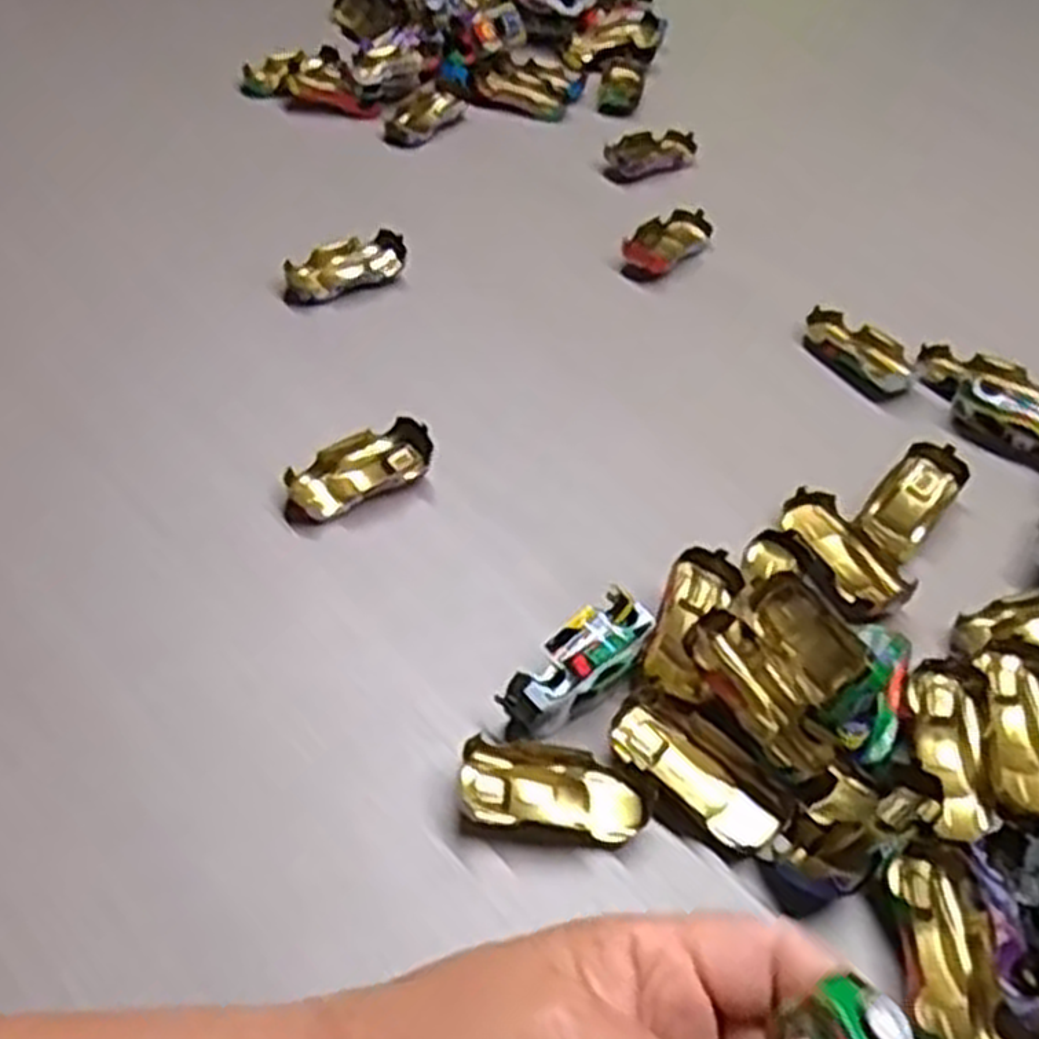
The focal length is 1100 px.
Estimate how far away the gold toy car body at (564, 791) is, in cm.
36.7
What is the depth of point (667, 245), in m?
0.605
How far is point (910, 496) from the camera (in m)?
0.466
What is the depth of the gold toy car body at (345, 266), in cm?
57.6
